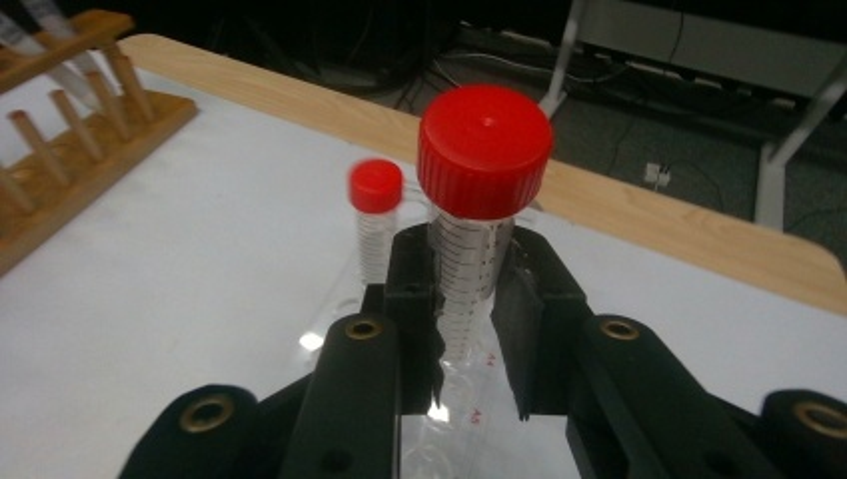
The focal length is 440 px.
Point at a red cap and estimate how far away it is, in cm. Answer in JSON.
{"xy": [374, 174], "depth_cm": 16.0}
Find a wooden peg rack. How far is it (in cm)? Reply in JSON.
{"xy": [78, 164], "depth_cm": 32.9}
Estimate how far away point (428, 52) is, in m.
1.657
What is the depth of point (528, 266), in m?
0.084
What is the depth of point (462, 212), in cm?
6.9
